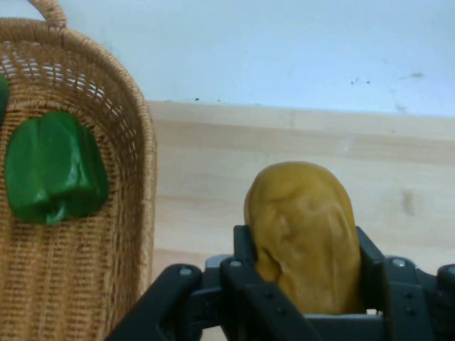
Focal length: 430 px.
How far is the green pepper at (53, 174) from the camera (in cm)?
33.7
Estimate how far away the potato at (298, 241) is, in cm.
15.6
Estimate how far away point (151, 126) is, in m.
0.321
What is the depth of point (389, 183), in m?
0.384
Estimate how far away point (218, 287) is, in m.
0.133
